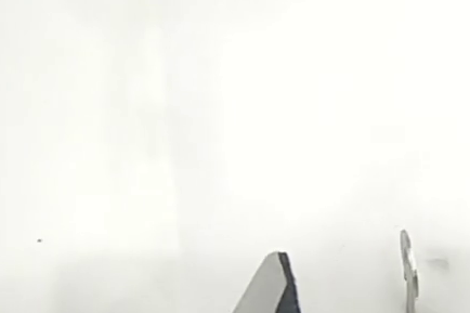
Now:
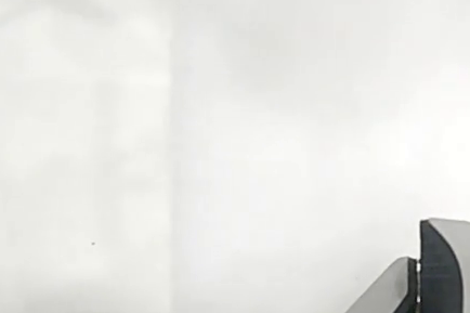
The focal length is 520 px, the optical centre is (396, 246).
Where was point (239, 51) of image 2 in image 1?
out of view
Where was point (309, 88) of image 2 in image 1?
[295, 32]
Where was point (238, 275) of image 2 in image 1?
[216, 271]
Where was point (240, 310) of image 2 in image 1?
out of view
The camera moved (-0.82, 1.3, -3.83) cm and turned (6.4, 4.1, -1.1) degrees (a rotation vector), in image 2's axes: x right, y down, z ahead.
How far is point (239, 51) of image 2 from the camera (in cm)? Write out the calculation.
Same point in image 1: out of view, so can't triangulate
Depth by eye ~ 20.1 cm
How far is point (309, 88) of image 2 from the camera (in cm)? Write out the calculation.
Same point in image 1: (295, 32)
Lens distortion: small
Corrected for the turn = (295, 32) rotated by (-6.4, -4.1, 1.1) degrees = (264, 92)
Parallax in x = 264 - 309 = -45 px
Pixels from centre = 264 - 396 = -132 px
Depth = (focal length * move right - pixels from centre * move ahead) / parallax = (520 * (-0.82) - (-132) * (-3.83)) / (-45) = (-426.4 - 505.56) / (-45) = -931.96 / (-45) = 20.7 cm
